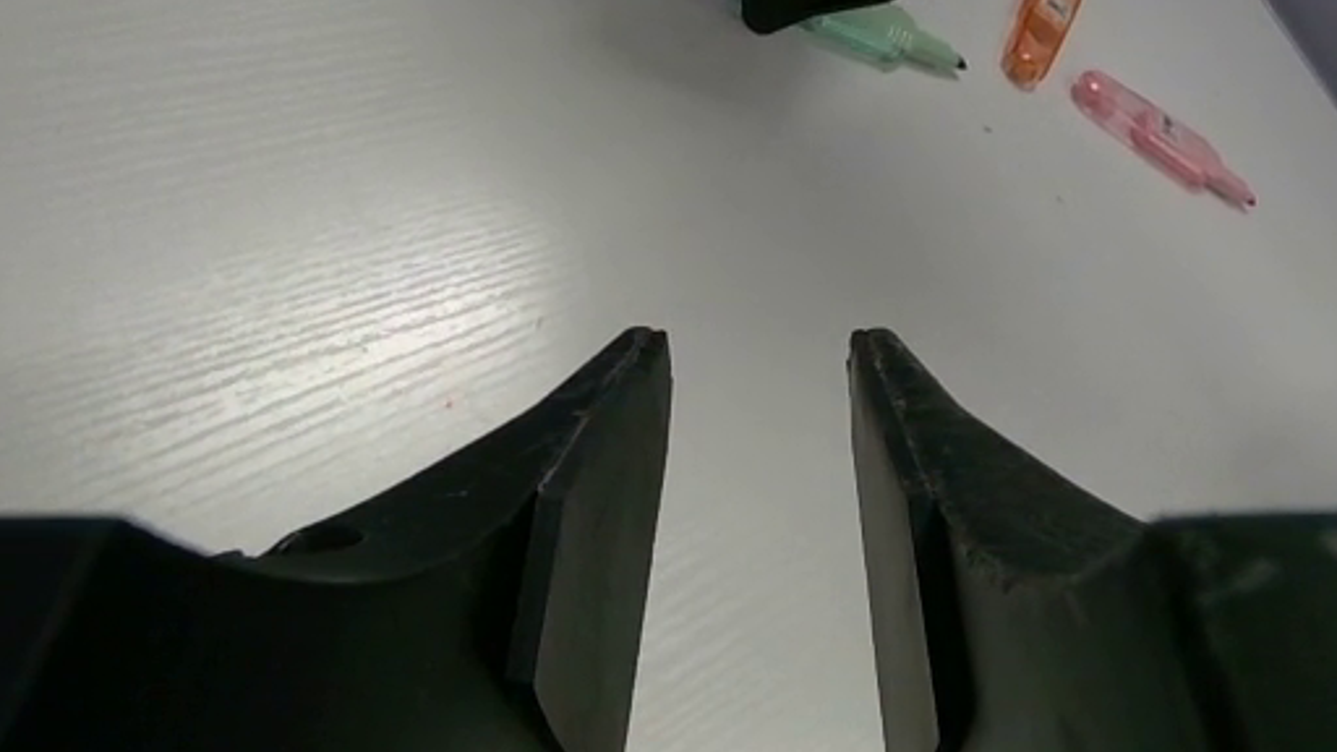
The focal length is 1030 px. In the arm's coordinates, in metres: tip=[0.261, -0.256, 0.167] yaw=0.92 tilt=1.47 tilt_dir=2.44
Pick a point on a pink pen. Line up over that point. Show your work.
Pink pen: pixel (1168, 142)
Spot straight below the gripper: (486, 582)
Error right in the picture ≈ 0.288 m
Error up in the picture ≈ 0.239 m
Picture right, in the arm's axes = (cos(yaw), sin(yaw)) = (cos(0.92), sin(0.92)) = (0.606, 0.796)
Picture up, in the arm's axes = (-sin(yaw), cos(yaw)) = (-0.796, 0.606)
Move = error right × picture right + error up × picture up = 0.288 × (0.606, 0.796) + 0.239 × (-0.796, 0.606) = (-0.016, 0.374) m
Goal = tip + move = (0.261, -0.256) + (-0.016, 0.374) = (0.245, 0.118) m
Distance to move = √((-0.016)² + 0.374²) = 0.374 m
Lined up before moving (within 0.02 m)? 0.374 ≥ 0.02, so no
